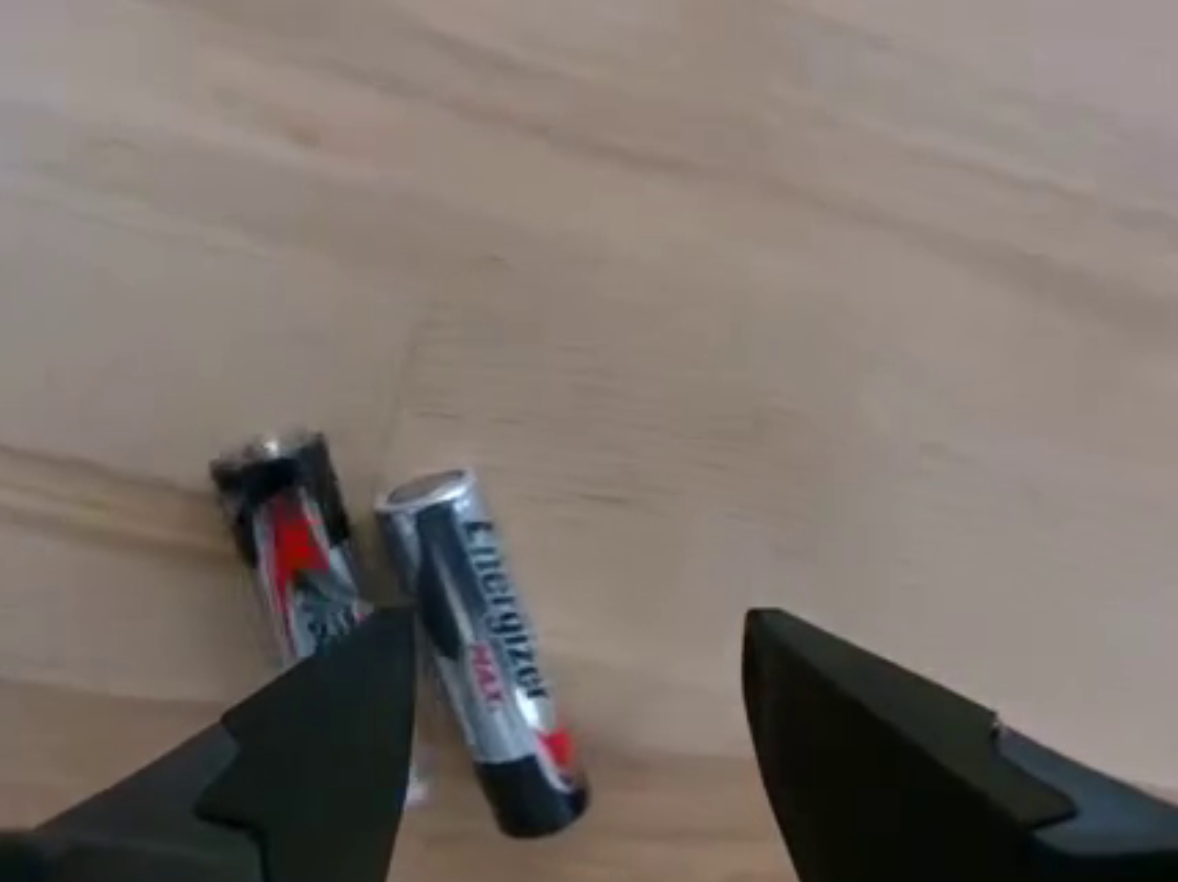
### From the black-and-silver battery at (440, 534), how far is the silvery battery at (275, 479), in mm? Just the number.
21

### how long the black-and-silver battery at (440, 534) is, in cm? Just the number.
5

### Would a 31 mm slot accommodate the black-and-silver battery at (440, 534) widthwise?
yes

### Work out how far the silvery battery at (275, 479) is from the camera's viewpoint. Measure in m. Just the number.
0.11

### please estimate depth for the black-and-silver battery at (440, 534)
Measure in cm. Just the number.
11

